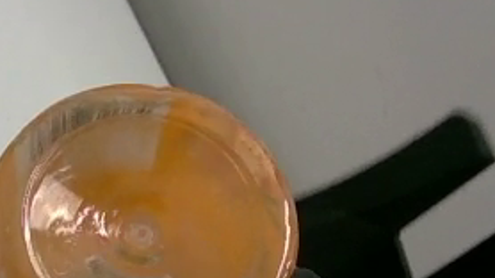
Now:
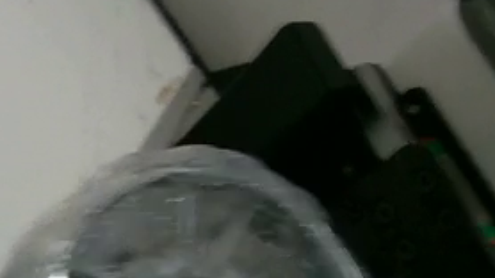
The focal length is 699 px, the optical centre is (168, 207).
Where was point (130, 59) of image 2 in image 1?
out of view
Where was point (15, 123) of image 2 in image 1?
out of view
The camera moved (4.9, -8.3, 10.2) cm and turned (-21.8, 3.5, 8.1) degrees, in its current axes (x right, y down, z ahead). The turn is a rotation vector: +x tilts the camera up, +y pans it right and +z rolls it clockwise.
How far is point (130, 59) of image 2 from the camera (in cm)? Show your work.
Same point in image 1: out of view, so can't triangulate
Estimated depth ≈ 66.8 cm
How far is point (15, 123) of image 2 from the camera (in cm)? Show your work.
Same point in image 1: out of view, so can't triangulate
Estimated depth ≈ 55.8 cm
